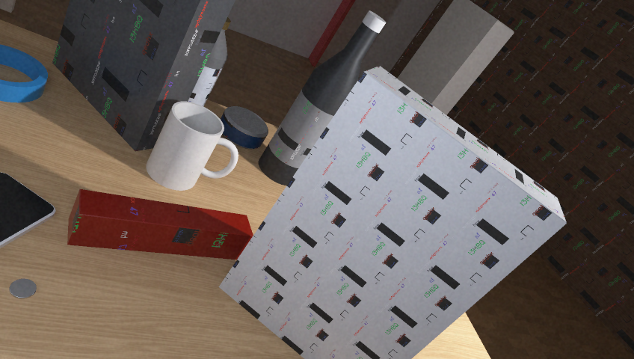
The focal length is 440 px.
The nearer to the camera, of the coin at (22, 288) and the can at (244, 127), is the coin.
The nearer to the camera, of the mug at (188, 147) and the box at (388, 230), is the box.
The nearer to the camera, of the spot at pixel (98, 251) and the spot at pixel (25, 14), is the spot at pixel (98, 251).
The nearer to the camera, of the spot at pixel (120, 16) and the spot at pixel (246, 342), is the spot at pixel (246, 342).
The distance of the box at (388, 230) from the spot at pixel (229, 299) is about 20.9 cm.
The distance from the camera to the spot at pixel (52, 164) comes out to 51.0 cm.
